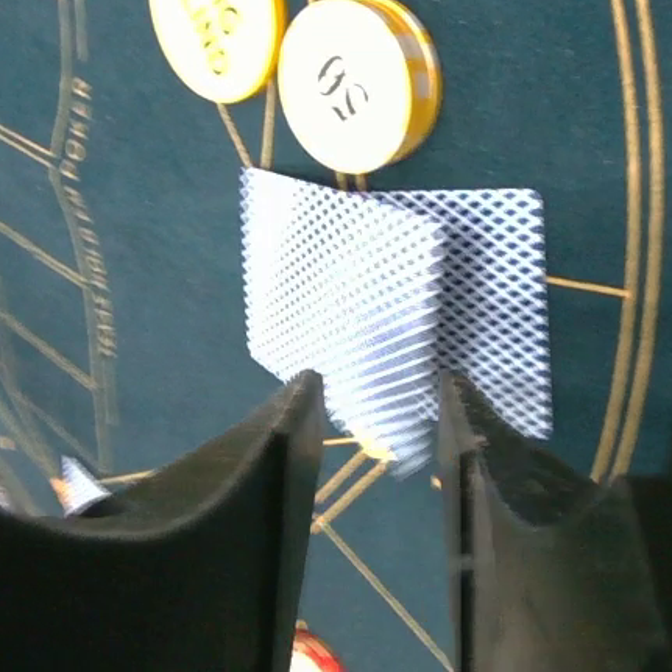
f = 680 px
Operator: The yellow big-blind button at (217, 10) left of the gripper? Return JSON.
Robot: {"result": true}
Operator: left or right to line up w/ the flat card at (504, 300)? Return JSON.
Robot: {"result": "right"}
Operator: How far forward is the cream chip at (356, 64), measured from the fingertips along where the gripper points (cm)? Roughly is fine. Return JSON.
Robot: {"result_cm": 6}
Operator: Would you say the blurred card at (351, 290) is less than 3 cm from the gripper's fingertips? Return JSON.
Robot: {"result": false}
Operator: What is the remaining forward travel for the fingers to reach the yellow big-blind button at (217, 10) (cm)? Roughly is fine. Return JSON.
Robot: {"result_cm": 10}
